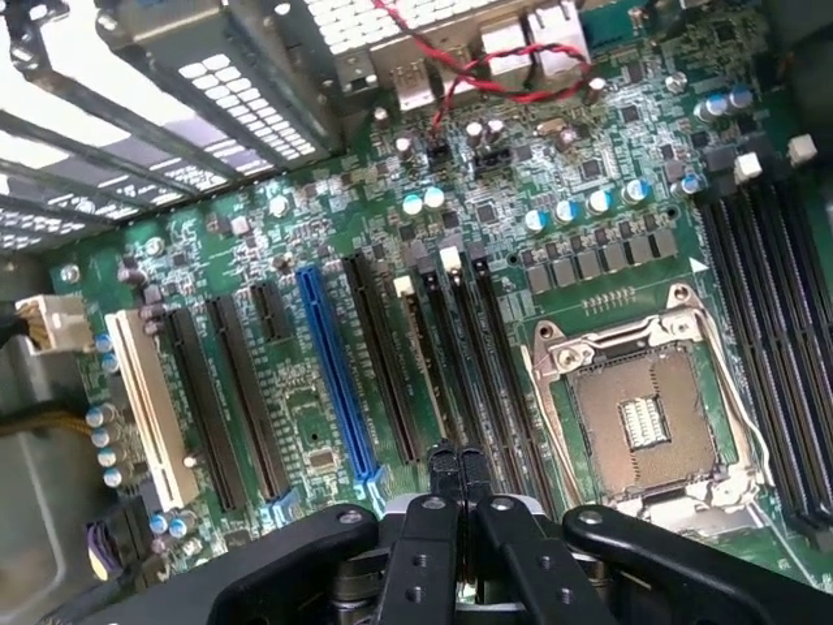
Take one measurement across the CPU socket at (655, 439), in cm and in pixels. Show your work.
Actual size ≈ 7.9 cm
Edge pixels: (622, 324), (677, 512)
Size in pixels = √((677 − 622)² + (512 − 324)²) = 196 px
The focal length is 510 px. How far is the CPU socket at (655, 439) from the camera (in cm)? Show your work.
Distance = focal length × actual size / size in pixels = 510 × 7.9 / 196 = 20.6 cm
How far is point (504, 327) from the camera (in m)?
0.21
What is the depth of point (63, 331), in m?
0.21
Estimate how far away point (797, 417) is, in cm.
20.1
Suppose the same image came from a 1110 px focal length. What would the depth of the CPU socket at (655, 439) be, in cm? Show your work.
Distance = focal length × actual size / size in pixels = 1110 × 7.9 / 196 = 44.7 cm
